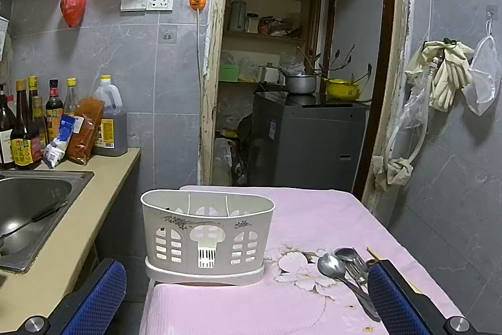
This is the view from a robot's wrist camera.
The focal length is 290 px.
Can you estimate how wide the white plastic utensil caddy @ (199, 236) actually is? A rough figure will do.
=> About 0.17 m.
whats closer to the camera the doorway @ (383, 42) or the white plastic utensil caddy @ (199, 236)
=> The white plastic utensil caddy.
